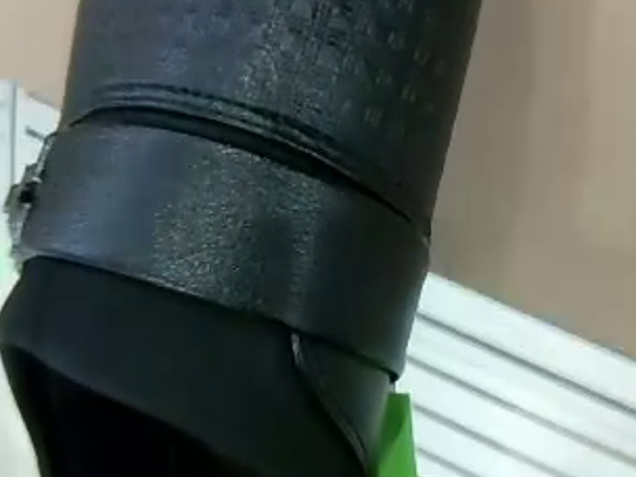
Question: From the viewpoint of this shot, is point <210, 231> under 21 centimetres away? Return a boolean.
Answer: true

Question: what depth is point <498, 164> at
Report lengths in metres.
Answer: 0.222 metres

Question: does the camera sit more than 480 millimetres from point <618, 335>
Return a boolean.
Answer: false

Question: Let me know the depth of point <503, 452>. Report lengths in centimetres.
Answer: 42.9 centimetres

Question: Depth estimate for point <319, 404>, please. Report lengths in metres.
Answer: 0.104 metres

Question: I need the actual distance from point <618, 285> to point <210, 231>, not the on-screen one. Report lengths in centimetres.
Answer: 15.6 centimetres

